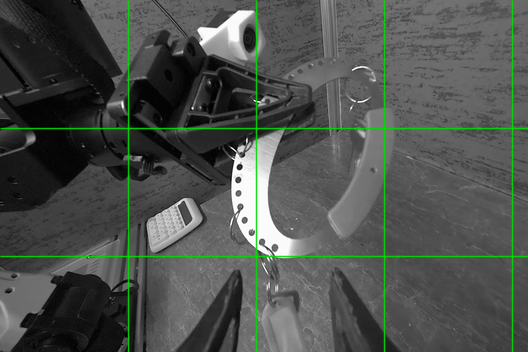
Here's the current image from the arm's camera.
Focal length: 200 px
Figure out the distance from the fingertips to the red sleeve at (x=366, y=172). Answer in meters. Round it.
I'd put it at 0.07 m.
